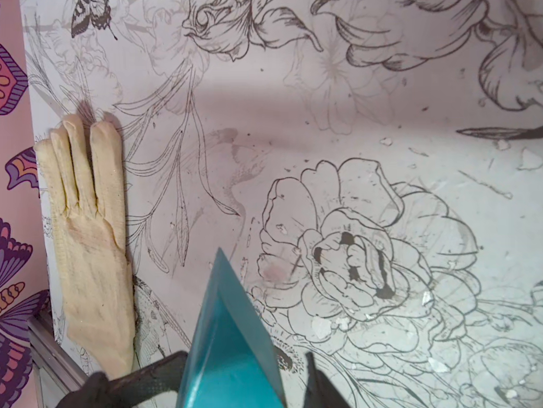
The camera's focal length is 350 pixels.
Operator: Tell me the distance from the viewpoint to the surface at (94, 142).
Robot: 10.4 inches.
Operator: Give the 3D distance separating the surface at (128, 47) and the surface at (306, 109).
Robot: 5.8 inches.
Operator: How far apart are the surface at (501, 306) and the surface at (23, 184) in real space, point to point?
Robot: 19.9 inches.
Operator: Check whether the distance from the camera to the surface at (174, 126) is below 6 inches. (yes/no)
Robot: No.
